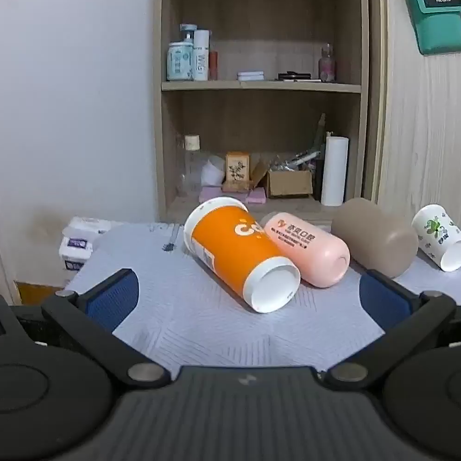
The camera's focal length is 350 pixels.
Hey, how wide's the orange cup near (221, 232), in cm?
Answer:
roughly 6.7 cm
